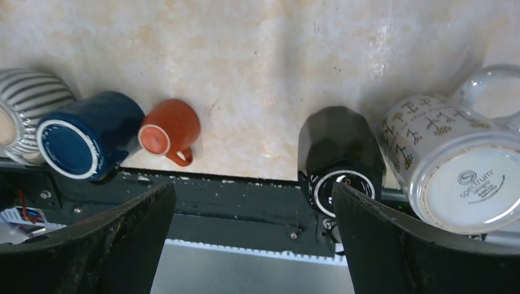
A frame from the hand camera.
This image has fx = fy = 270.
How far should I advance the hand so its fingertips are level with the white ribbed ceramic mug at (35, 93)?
~16.0 centimetres.

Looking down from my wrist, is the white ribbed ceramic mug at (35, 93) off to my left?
Yes.

